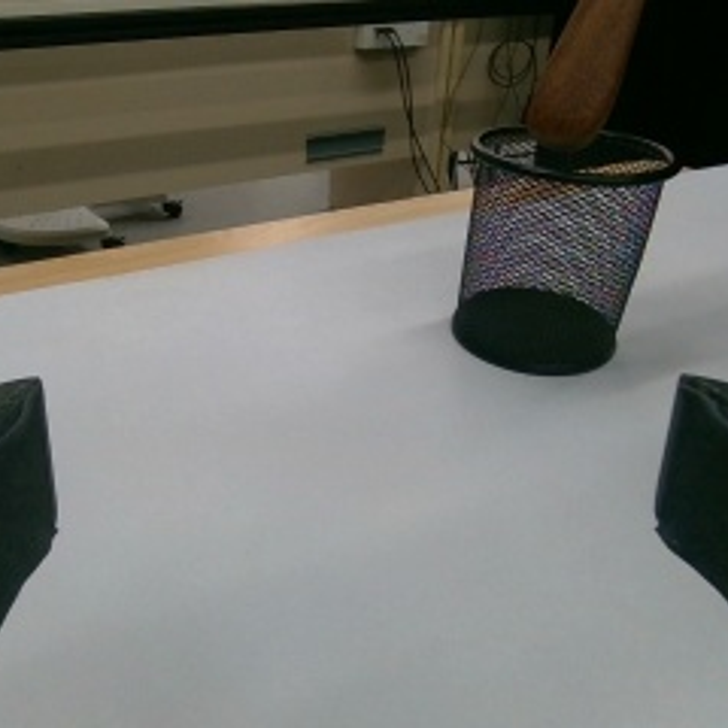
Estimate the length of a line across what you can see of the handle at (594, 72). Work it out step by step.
Real size ≈ 3.1 cm
Edge pixels: (549, 56), (620, 82)
Apparent size = √((620 - 549)² + (82 - 56)²) = 76 px
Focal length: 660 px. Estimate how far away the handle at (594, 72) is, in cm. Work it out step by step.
Distance = focal length · real size / apparent size = 660 · 3.1 / 76 = 26.9 cm
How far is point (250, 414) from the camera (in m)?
0.295
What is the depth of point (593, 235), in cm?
28.1
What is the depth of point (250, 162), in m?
1.537
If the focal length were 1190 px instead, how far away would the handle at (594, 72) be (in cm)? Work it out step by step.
Distance = focal length · real size / apparent size = 1190 · 3.1 / 76 = 48.5 cm
